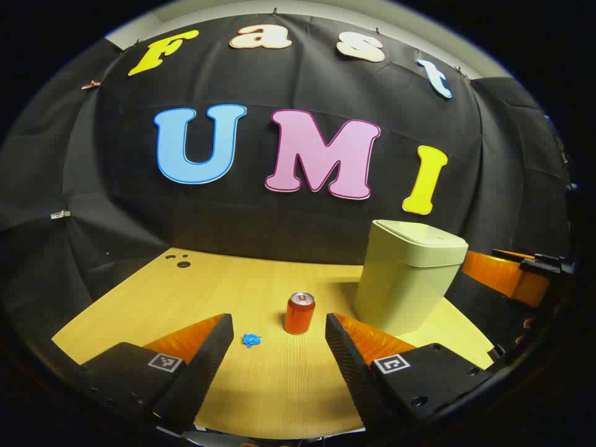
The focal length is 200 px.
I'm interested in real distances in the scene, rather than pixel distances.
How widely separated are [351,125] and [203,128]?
50.4cm

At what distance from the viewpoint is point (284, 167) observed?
0.635m

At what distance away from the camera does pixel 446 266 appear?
1.004ft

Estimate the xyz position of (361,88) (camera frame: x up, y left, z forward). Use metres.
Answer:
(0.554, -0.245, 0.538)

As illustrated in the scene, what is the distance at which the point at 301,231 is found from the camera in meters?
0.732

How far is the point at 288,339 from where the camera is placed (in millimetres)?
374

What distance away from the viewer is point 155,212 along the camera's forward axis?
64.9 cm

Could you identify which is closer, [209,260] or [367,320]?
[367,320]

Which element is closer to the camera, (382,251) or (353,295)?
(382,251)

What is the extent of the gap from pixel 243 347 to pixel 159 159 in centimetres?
73.0

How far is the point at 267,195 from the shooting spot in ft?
2.207

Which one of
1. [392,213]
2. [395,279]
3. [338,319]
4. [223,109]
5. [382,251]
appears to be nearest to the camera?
[338,319]

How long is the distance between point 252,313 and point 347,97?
0.823 m

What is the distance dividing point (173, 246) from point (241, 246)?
316mm

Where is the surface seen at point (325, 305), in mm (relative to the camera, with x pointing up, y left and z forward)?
(-264, -84, 525)

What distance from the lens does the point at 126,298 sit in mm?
364

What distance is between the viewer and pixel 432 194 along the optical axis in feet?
2.083
